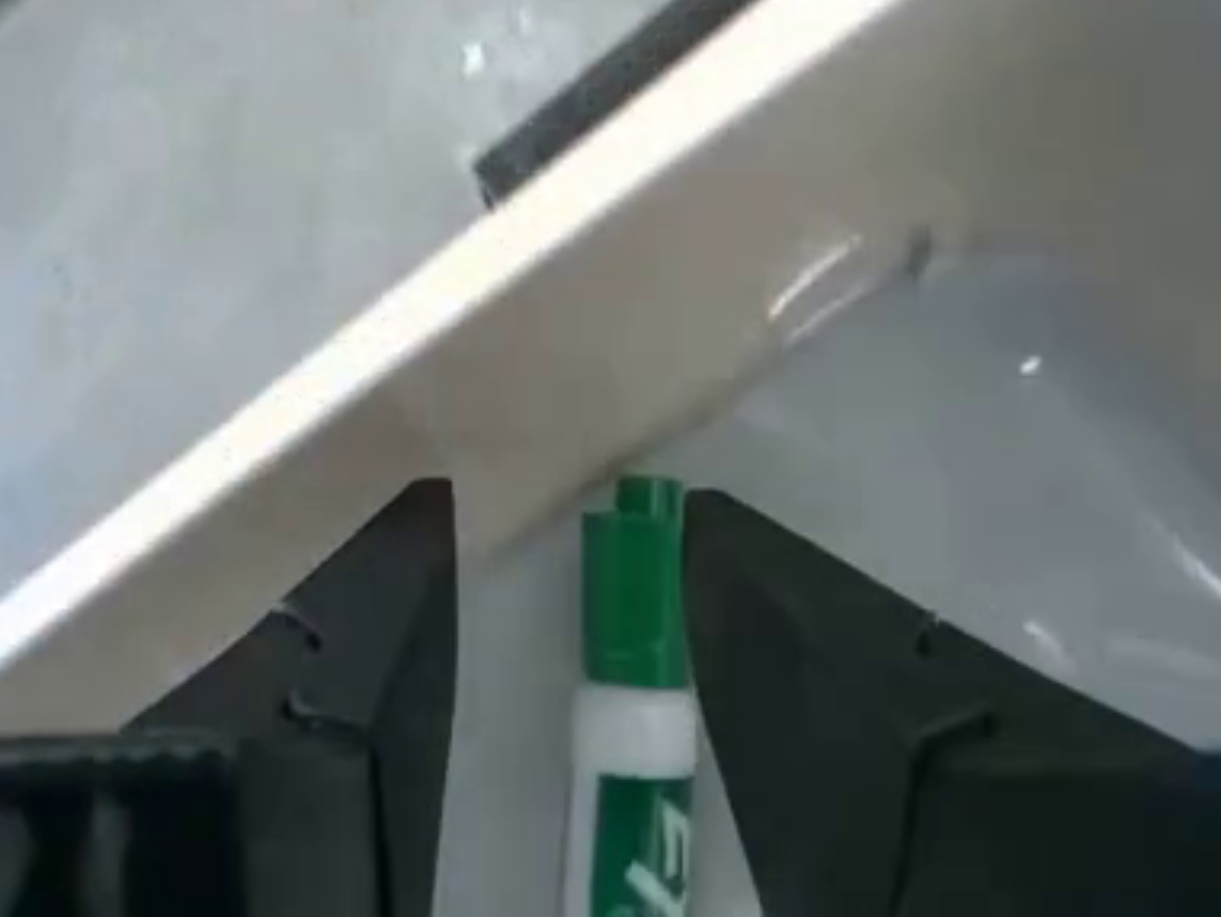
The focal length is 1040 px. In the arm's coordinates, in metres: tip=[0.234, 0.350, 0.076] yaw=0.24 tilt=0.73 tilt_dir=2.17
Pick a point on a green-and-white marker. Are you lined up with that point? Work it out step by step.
Green-and-white marker: at (636, 694)
Spot straight below the gripper: (637, 567)
Offset right in the image ≈ -0.001 m
Offset up in the image ≈ -0.016 m
Image right, in the arm's axes = (cos(yaw), sin(yaw)) = (cos(0.24), sin(0.24)) = (0.971, 0.238)
Image up, in the arm's axes = (-sin(yaw), cos(yaw)) = (-0.238, 0.971)
Move = offset right × image right + offset up × image up = -0.001 × (0.971, 0.238) + (-0.016) × (-0.238, 0.971) = (0.003, -0.016) m
New position = tip + move = (0.234, 0.350) + (0.003, -0.016) = (0.237, 0.334) m
Distance to move = √(0.003² + (-0.016)²) = 0.016 m
Lined up (within 0.02 m)? 0.016 < 0.02, so yes
